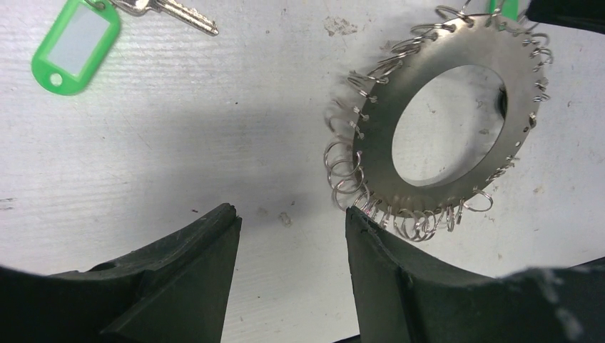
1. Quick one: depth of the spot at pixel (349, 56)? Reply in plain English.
The camera is separated from the spot at pixel (349, 56) by 0.190 meters.
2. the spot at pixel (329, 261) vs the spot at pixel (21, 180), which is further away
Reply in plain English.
Between the spot at pixel (21, 180) and the spot at pixel (329, 261), the one that lies farther from the camera is the spot at pixel (329, 261).
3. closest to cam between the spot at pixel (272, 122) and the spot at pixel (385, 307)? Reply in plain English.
Of the spot at pixel (272, 122) and the spot at pixel (385, 307), the lower depth value goes to the spot at pixel (385, 307).
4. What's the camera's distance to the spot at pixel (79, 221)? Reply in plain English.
The image puts the spot at pixel (79, 221) at a depth of 0.158 meters.
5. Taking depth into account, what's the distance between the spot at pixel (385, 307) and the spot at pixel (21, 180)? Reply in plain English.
The Euclidean distance from the spot at pixel (385, 307) to the spot at pixel (21, 180) measures 0.172 meters.
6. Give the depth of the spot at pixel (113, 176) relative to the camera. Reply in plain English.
Relative to the camera, the spot at pixel (113, 176) sits at a depth of 0.159 meters.
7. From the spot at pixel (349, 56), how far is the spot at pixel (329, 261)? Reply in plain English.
A string stretched from the spot at pixel (349, 56) to the spot at pixel (329, 261) would measure 0.137 meters.
